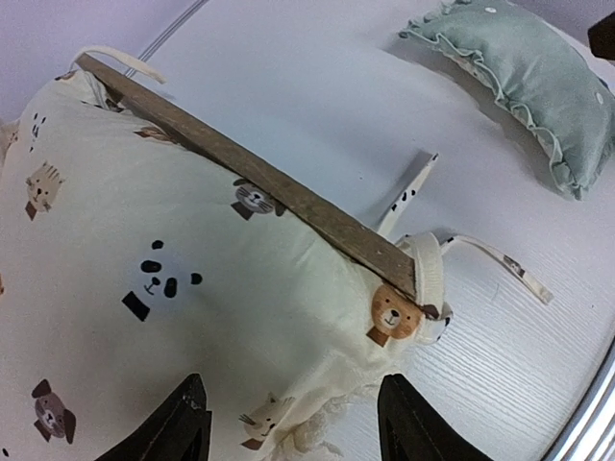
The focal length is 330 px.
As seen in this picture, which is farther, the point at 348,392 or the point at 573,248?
the point at 573,248

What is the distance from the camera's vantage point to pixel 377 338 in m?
0.138

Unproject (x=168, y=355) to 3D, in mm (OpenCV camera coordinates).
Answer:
(-49, 49, 110)

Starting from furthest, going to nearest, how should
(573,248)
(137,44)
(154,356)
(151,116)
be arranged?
(137,44)
(573,248)
(151,116)
(154,356)

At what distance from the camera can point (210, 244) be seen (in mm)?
132

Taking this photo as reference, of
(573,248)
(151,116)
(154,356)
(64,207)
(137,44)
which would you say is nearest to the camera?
(154,356)

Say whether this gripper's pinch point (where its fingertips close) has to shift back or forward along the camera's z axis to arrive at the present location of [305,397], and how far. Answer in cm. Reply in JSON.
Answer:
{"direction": "forward", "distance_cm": 3.1}

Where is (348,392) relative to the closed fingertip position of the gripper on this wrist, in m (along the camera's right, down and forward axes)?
(0.023, 0.024, 0.042)

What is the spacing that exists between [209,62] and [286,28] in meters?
0.114

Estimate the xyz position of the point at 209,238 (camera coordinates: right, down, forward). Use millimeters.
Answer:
(-37, 6, 134)

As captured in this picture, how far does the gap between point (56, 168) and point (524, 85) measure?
37.6cm

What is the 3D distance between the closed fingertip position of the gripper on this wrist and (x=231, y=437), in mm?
47

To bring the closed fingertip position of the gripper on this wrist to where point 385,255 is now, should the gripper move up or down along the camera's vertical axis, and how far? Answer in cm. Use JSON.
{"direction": "up", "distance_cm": 4.0}

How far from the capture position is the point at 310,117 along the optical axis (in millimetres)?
337

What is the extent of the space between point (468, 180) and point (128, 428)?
1.039 feet

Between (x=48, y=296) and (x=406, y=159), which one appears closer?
(x=48, y=296)

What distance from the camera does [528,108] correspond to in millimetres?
242

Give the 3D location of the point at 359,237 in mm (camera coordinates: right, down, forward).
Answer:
(27, 5, 141)

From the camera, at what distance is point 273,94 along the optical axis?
1.170 feet

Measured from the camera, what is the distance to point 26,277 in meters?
0.121

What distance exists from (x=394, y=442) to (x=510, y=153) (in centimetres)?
30.5

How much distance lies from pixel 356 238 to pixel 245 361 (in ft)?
0.226

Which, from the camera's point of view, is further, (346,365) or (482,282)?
(482,282)

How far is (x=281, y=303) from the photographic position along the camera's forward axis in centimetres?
12.7

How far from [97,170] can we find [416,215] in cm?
25.3

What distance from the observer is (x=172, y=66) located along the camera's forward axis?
0.417 meters

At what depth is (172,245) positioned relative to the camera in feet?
0.420
